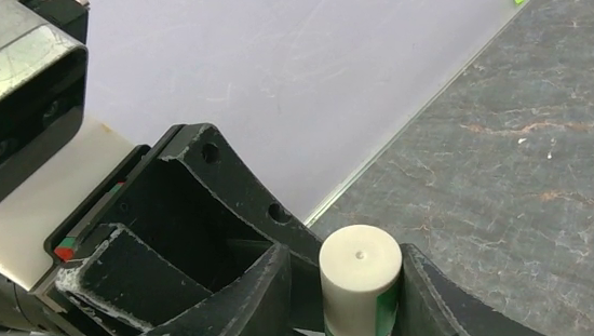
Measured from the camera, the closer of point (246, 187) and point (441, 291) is point (441, 291).
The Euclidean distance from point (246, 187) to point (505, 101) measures 547 millimetres.
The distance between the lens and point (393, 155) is 691 millimetres.
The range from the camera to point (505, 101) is 616 millimetres.
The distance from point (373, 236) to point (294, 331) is 44 millimetres.
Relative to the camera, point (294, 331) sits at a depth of 149 millimetres.
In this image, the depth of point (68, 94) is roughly 137 millimetres.
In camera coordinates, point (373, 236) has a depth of 132 millimetres.
